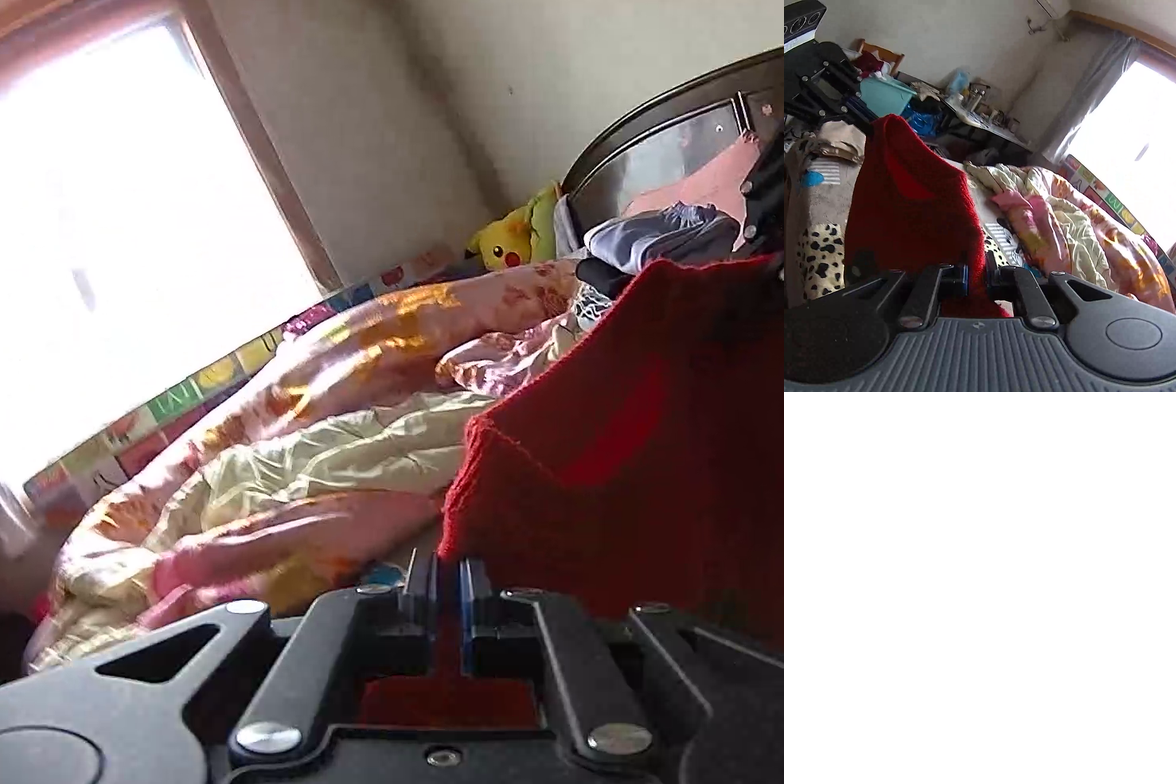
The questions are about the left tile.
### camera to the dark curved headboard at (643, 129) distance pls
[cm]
~139.9cm.

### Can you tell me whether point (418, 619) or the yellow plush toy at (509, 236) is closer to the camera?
Point (418, 619).

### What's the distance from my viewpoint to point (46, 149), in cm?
~170.6cm.

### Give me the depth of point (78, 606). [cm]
~109.2cm.

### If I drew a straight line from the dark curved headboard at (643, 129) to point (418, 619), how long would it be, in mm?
~1644mm.

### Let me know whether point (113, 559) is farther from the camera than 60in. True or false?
False.

